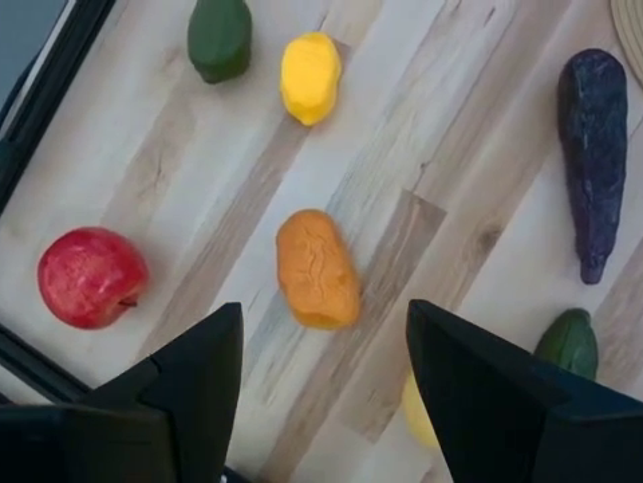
distance the orange fruit seen at <316, 269> and the surface at <87, 122>
Report lengths in m. Format: JSON

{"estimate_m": 0.264}

i need the depth for the surface at <204, 456>
Report lengths in m. Format: JSON

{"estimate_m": 0.072}

Please report the distance between the lens and the orange fruit seen at <316, 269>. Report lengths in m. Format: JSON

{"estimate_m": 0.314}

The surface at <298, 121> is how far from the camera? Report lengths in m. Format: JSON

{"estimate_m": 0.374}

Taking 0.5 m as the threshold, is the surface at <552, 47> beyond it from the camera? Format: JSON

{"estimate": false}

Distance of the surface at <156, 303> from the lens? Report lengths in m. Format: JSON

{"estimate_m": 0.376}

